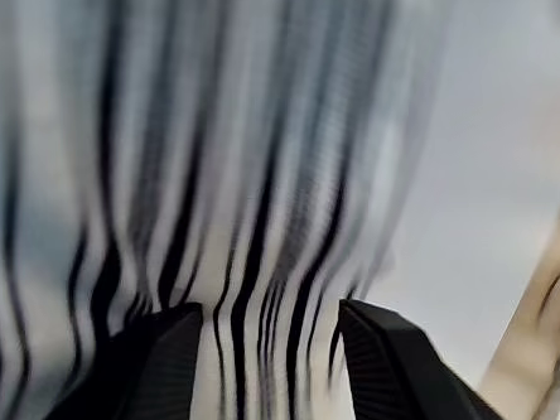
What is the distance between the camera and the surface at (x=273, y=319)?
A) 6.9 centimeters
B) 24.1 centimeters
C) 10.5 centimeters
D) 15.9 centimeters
C
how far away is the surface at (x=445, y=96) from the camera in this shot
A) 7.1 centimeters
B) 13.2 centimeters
B
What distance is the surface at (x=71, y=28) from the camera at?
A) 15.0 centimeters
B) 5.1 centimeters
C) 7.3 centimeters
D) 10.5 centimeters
C
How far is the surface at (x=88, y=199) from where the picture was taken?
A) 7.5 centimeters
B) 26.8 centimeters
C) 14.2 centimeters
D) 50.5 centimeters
A
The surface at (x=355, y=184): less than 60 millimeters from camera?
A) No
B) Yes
A
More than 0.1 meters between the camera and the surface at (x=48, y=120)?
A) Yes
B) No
B
